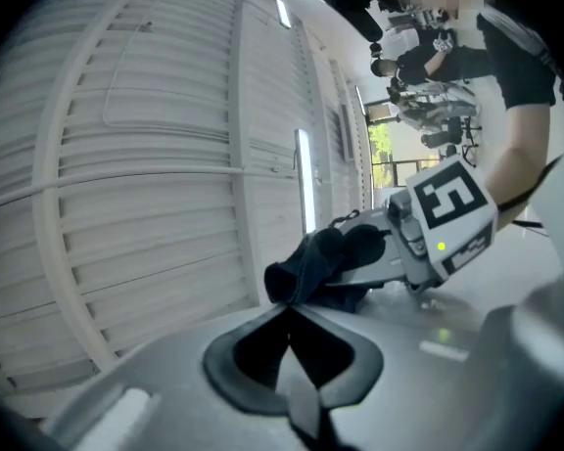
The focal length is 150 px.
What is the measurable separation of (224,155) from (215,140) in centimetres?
14.8

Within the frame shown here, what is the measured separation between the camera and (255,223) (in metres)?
1.220

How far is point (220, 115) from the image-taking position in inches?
43.81

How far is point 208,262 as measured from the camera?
1109 millimetres

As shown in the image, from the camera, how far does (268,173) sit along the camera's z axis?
1529 mm

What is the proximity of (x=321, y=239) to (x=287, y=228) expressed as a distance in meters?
1.673

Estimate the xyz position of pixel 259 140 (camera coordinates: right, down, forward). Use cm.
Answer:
(-23.0, -90.5, 144.6)

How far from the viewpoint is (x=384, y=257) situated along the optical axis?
0.135 metres

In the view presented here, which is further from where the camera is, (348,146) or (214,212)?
(348,146)

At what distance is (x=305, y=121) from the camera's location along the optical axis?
6.743ft

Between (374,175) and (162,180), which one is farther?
(374,175)

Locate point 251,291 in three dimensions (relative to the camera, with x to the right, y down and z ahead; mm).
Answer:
(-296, 631, 1324)

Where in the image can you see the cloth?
(324,262)

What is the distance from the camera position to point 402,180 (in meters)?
3.967

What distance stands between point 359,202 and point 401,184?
2262 millimetres

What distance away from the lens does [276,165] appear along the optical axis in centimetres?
164.5

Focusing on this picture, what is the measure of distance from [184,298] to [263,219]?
103.6cm

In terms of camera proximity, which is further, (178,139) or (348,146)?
(348,146)
